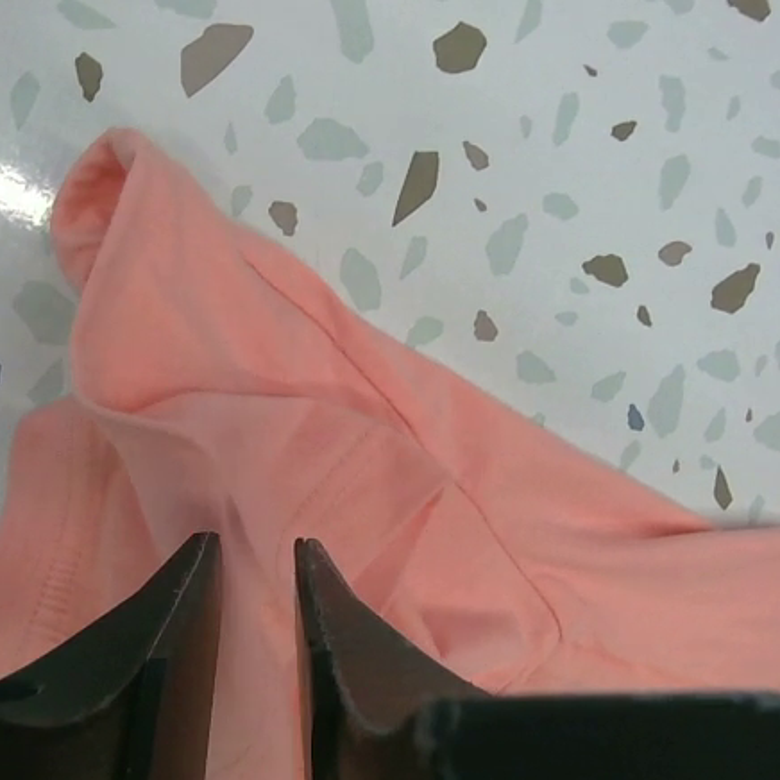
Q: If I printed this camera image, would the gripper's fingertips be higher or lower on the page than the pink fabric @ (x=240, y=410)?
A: lower
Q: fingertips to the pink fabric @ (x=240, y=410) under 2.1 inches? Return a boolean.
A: false
